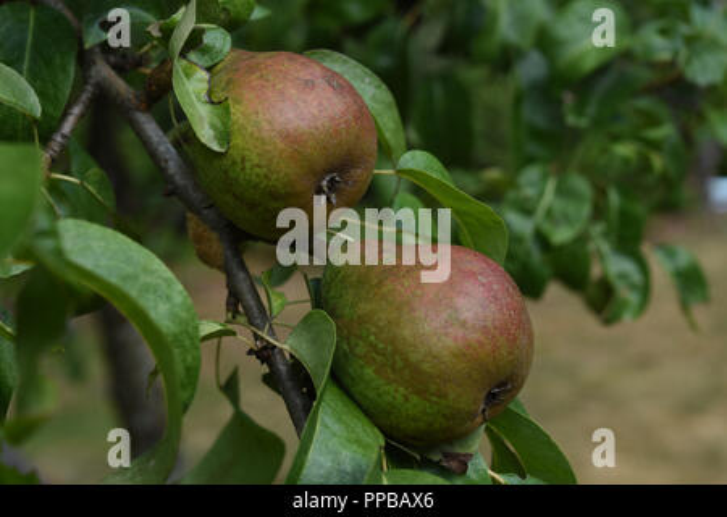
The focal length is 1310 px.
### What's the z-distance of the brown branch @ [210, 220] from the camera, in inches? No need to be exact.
around 19 inches

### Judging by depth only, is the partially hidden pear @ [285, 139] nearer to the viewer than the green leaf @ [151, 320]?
nope

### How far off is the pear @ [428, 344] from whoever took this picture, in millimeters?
around 446 millimeters

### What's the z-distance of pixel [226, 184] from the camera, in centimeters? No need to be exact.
around 47 centimeters

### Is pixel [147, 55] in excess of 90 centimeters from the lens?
nope

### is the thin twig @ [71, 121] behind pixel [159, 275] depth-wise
yep

